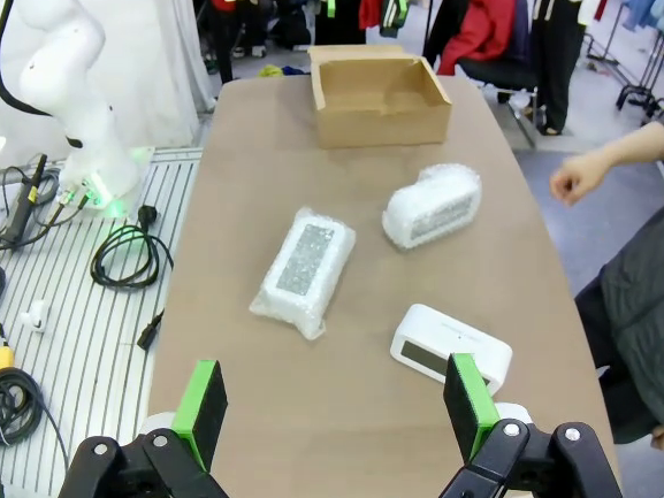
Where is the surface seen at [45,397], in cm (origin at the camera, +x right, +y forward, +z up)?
(-50.8, 59.1, -26.4)

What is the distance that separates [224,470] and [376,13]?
5.653 ft

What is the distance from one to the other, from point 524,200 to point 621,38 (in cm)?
451.3

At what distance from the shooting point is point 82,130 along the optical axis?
0.70 m

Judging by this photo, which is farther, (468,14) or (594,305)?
(468,14)

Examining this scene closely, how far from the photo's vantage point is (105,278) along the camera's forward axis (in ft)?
2.40

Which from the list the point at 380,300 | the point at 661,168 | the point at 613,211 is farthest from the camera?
the point at 661,168

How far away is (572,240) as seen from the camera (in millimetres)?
1831

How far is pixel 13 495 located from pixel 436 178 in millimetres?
859

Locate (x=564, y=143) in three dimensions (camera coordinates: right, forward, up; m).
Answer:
(1.441, 2.277, 0.655)

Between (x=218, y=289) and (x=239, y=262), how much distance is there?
53mm

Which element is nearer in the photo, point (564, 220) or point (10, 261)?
point (10, 261)

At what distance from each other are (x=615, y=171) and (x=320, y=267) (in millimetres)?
2452

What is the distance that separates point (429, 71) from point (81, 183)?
2.521ft

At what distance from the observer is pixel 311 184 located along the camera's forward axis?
70.1cm

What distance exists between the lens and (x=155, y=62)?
165.6 cm

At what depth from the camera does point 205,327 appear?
0.54m

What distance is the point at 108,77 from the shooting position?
166.4 cm

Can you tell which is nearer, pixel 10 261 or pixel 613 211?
pixel 10 261

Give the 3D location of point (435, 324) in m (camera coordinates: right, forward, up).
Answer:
(0.117, 0.461, -0.086)

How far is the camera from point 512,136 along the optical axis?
2287 millimetres

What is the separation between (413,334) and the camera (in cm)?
45.6

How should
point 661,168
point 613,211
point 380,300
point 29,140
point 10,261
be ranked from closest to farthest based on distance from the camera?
point 380,300 < point 10,261 < point 29,140 < point 613,211 < point 661,168
